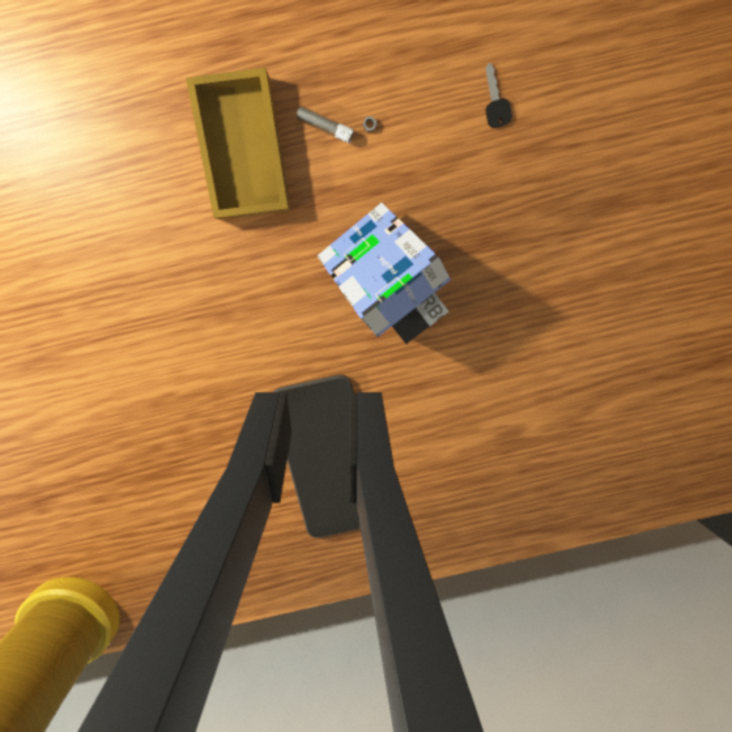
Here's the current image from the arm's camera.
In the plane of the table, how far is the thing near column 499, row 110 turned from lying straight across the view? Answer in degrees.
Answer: 74°
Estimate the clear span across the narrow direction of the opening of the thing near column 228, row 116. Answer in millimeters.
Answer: 48 mm
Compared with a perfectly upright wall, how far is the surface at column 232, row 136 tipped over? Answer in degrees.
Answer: 90°
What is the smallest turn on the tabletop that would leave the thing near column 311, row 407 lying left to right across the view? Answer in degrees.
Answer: 78°
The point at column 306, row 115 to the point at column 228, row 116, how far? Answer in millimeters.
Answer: 61 mm
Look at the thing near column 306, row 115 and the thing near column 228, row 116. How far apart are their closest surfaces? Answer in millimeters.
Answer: 17 mm
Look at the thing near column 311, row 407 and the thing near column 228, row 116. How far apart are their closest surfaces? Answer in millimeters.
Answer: 144 mm
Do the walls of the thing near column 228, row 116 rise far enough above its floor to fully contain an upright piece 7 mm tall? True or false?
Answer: True
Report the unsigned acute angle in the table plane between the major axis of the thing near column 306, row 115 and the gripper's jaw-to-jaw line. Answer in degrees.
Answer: 22°
